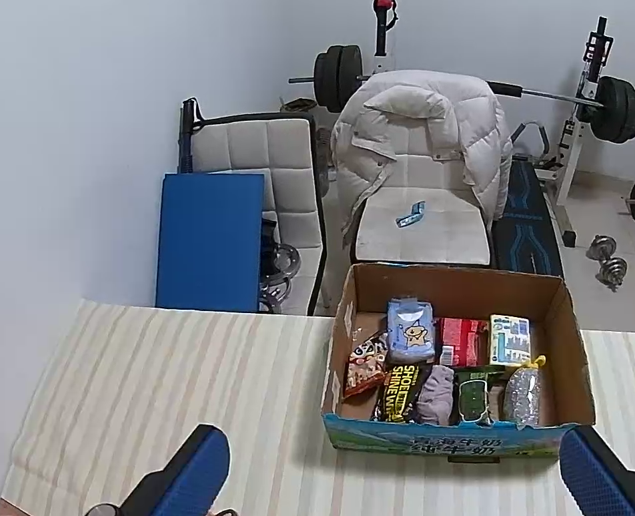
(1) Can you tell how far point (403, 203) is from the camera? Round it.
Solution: 139 centimetres
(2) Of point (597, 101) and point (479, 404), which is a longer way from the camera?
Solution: Point (597, 101)
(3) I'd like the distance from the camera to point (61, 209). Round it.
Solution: 72 centimetres
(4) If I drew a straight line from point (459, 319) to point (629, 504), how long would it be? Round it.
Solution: 58 centimetres
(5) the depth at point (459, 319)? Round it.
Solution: 61 centimetres
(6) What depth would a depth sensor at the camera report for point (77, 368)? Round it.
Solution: 68 centimetres
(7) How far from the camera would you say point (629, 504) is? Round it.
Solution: 6 centimetres
